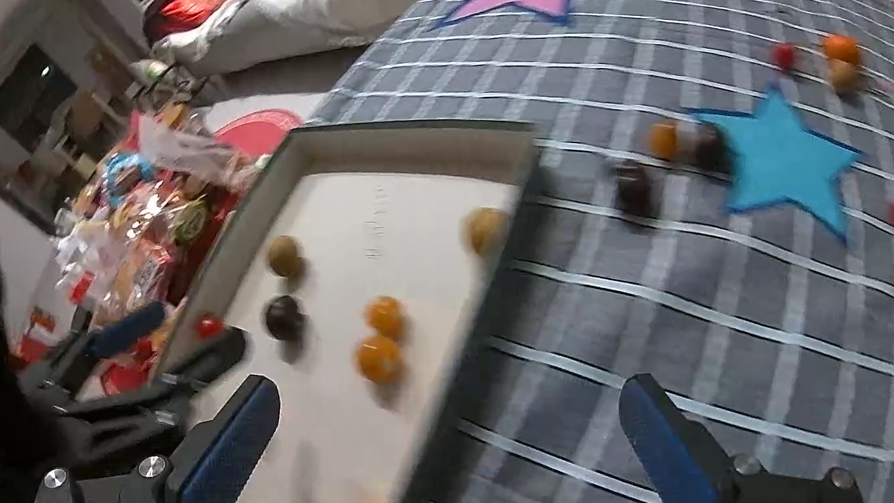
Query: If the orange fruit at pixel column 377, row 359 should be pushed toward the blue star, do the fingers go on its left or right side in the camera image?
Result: left
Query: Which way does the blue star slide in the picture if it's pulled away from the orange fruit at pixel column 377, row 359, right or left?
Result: right
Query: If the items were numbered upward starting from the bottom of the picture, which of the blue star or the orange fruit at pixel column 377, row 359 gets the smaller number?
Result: the orange fruit
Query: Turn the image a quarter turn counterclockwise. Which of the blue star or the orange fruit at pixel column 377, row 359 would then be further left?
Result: the blue star
